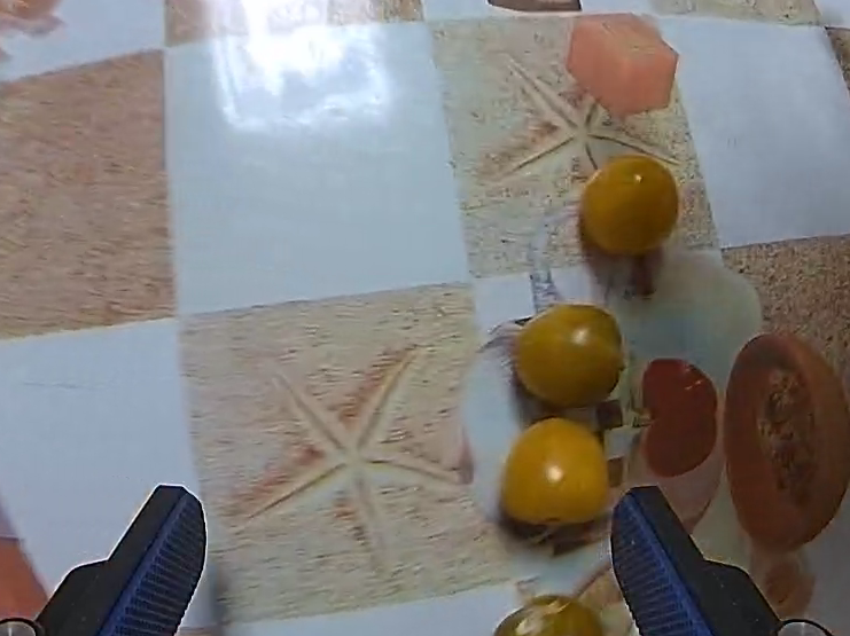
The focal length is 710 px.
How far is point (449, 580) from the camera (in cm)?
14.3
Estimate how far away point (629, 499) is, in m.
0.11
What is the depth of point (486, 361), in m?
0.15
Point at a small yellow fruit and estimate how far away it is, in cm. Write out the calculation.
Location: (569, 352)
Endpoints: (515, 362), (622, 349)
Span in pixels = √((622 − 515)² + (362 − 349)²) = 108 px
Actual span ≈ 2.2 cm
Distance from the camera = focal length × actual span ÷ span in pixels = 710 × 2.2 ÷ 108 = 14.5 cm
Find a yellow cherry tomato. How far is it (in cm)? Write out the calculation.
Location: (556, 481)
Endpoints: (555, 417), (555, 524)
Span in pixels = 524 − 417 = 107 px
Actual span ≈ 2.1 cm
Distance from the camera = focal length × actual span ÷ span in pixels = 710 × 2.1 ÷ 107 = 13.9 cm
